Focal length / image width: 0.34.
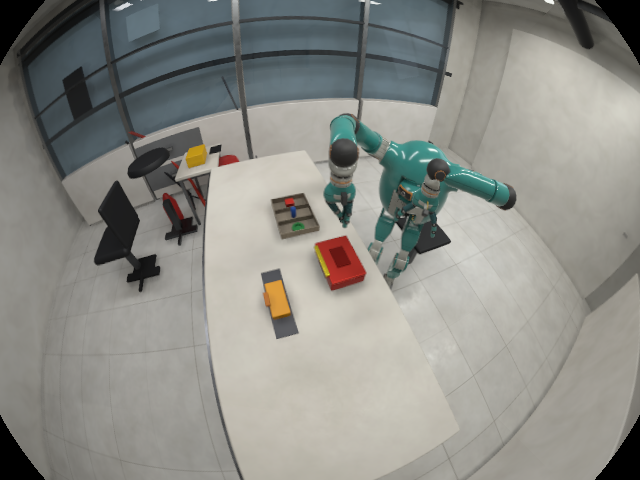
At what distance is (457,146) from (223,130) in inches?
170.05

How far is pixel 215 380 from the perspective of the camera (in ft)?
1.87

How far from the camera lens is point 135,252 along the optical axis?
1917mm

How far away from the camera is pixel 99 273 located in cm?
167.5

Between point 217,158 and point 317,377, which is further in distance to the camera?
point 217,158

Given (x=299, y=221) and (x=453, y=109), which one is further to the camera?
(x=453, y=109)

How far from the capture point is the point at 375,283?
839mm

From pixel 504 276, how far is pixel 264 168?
103.71 inches

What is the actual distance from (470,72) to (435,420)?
16.264 ft

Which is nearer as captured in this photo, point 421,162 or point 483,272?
point 421,162

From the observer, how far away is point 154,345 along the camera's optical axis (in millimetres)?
1313

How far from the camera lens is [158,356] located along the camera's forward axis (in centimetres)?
126.0

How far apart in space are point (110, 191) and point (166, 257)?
0.98m

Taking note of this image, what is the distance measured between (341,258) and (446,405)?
2.241 ft

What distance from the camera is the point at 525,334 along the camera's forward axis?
1368 millimetres

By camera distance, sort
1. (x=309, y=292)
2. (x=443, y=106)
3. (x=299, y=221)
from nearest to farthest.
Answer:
(x=309, y=292)
(x=299, y=221)
(x=443, y=106)

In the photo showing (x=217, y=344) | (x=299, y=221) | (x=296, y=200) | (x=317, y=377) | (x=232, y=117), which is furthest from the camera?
(x=232, y=117)

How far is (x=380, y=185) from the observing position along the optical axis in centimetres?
113.7

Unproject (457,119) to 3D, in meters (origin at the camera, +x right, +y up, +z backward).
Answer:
(2.809, 2.462, -3.404)

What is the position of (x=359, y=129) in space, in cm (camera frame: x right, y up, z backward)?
(14.7, 41.1, -73.8)

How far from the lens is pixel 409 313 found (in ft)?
5.33

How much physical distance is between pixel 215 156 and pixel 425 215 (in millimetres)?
2054

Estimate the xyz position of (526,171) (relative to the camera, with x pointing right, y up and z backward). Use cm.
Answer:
(328.7, 109.0, -227.4)
